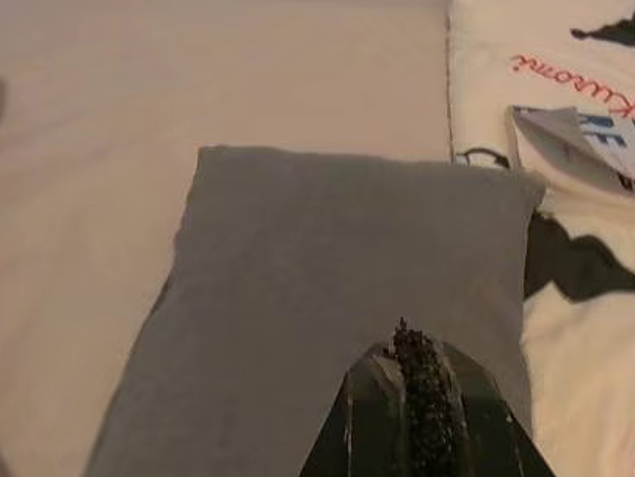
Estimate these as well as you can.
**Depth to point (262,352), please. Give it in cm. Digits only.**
35.5

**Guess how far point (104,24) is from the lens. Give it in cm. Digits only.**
81.5

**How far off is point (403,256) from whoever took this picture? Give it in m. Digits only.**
0.392

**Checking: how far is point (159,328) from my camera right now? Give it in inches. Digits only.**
15.7

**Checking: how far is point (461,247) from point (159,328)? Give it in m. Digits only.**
0.197

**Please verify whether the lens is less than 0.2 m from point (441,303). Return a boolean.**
false

